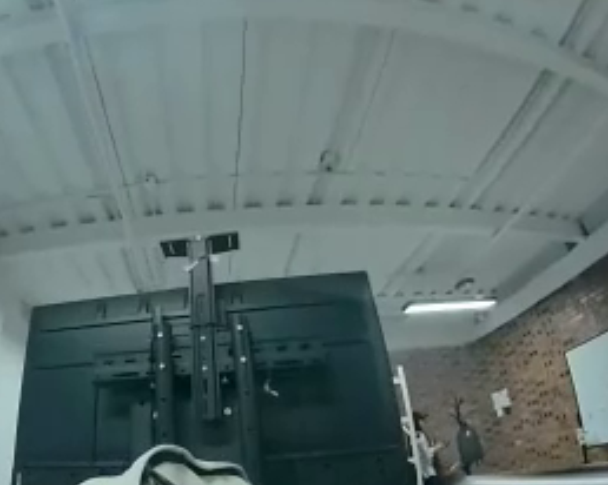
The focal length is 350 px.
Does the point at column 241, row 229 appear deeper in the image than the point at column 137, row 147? Yes
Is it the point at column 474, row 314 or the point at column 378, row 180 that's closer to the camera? The point at column 378, row 180
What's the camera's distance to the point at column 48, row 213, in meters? 2.29 m
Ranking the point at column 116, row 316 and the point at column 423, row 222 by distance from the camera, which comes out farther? The point at column 423, row 222
